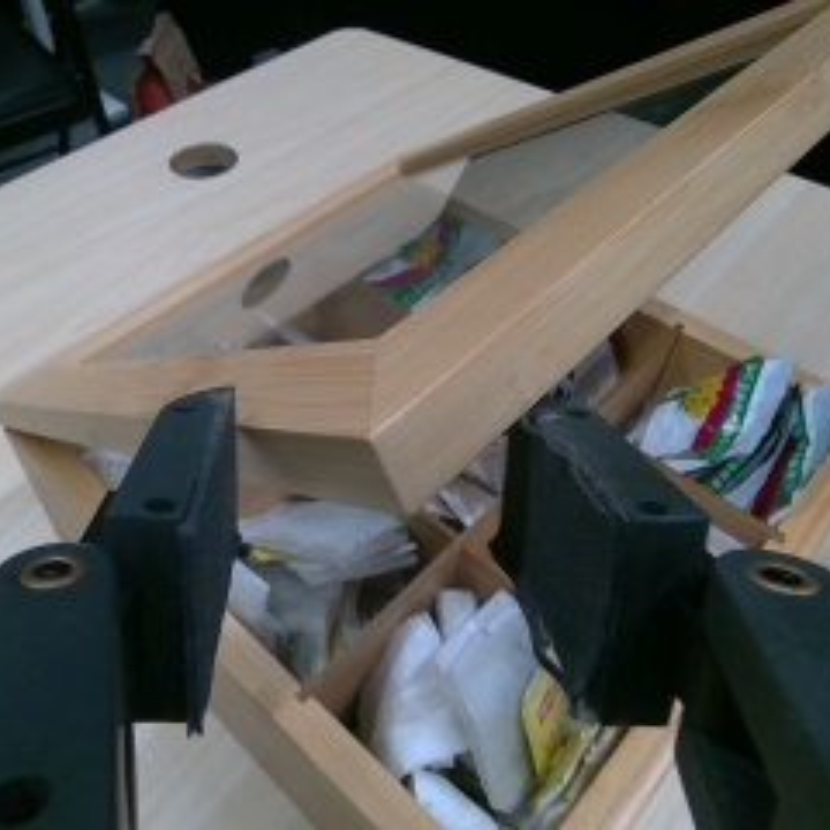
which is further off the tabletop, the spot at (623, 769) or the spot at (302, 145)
spot at (623, 769)

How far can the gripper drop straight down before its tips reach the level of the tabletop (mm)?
188

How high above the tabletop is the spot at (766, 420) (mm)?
78

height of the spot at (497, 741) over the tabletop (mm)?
64

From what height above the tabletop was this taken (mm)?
278

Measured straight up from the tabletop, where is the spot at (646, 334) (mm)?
66

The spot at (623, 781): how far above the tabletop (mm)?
73

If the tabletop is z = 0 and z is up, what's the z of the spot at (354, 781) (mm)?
74

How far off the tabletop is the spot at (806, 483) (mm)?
72

